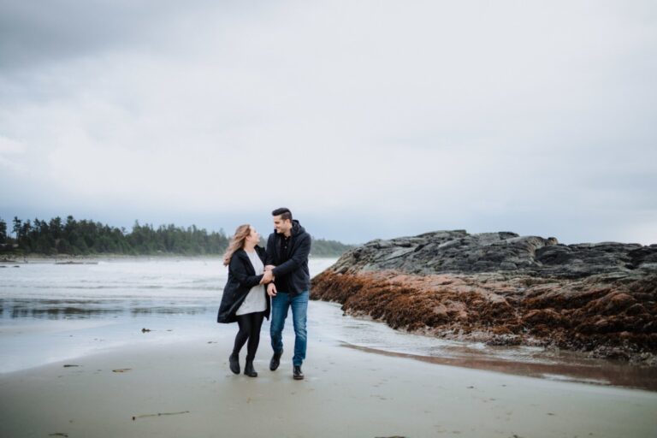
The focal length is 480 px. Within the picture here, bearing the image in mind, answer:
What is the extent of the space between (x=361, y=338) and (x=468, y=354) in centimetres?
250

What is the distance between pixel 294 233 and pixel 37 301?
1425cm

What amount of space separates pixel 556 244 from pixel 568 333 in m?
8.50

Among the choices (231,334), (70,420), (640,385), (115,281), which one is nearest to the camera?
(70,420)

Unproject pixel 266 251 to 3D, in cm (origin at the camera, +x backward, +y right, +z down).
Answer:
(-679, -87, 45)

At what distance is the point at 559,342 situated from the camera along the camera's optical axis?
8445 millimetres

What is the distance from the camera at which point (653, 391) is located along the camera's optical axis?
5617mm

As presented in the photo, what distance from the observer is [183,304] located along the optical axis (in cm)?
1670

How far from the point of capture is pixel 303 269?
6.55 m

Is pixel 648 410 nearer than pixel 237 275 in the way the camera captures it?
Yes

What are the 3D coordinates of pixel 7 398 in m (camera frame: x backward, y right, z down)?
(-5.10, -3.38, 1.89)

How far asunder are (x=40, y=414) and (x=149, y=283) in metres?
25.2

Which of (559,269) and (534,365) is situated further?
(559,269)

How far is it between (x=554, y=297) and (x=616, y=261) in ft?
15.9

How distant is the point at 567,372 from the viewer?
22.1ft

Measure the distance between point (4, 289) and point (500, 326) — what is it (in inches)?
880

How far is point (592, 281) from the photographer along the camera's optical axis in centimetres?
953

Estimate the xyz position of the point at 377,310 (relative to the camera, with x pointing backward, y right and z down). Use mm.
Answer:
(-13320, 1354, 2531)

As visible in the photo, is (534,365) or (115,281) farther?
(115,281)

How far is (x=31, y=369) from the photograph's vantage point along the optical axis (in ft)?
21.5

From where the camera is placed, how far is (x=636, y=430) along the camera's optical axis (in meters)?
4.29

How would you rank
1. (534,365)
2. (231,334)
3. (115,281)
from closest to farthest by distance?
(534,365), (231,334), (115,281)

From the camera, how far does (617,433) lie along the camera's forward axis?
4.22 metres
